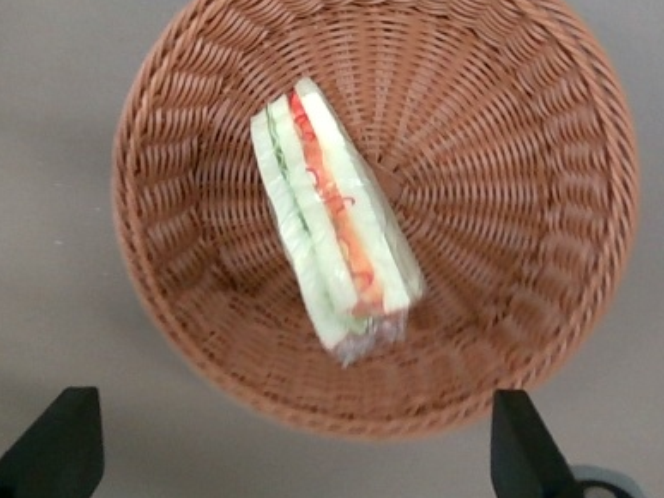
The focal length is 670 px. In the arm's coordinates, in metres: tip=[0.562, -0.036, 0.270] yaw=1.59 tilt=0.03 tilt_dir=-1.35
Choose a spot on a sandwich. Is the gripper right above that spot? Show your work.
Sandwich: at (333, 220)
Going straight down, the gripper lands at: (333, 234)
Gap right in the image: about 0.000 m
Gap up in the image: about 0.006 m
Image right, in the arm's axes = (cos(yaw), sin(yaw)) = (cos(1.59), sin(1.59)) = (-0.019, 1.000)
Image up, in the arm's axes = (-sin(yaw), cos(yaw)) = (-1.000, -0.019)
Move = gap right * image right + gap up * image up = 0.000 * (-0.019, 1.000) + 0.006 * (-1.000, -0.019) = (-0.006, 0.000) m
Goal = tip + move = (0.562, -0.036) + (-0.006, 0.000) = (0.556, -0.036) m
Distance to move = sqrt((-0.006)^2 + 0.000^2) = 0.006 m
Lined up (within 0.02 m)? 0.006 < 0.02, so yes
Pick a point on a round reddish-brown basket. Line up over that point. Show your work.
Round reddish-brown basket: at (553, 55)
Going straight down, the gripper lands at: (333, 234)
Gap right in the image: about 0.119 m
Gap up in the image: about 0.087 m
Image right, in the arm's axes = (cos(yaw), sin(yaw)) = (cos(1.59), sin(1.59)) = (-0.019, 1.000)
Image up, in the arm's axes = (-sin(yaw), cos(yaw)) = (-1.000, -0.019)
Move = gap right * image right + gap up * image up = 0.119 * (-0.019, 1.000) + 0.087 * (-1.000, -0.019) = (-0.089, 0.117) m
Goal = tip + move = (0.562, -0.036) + (-0.089, 0.117) = (0.473, 0.081) m
Distance to move = sqrt((-0.089)^2 + 0.117^2) = 0.147 m
Lined up before the move (within 0.02 m)? 0.147 >= 0.02, so no
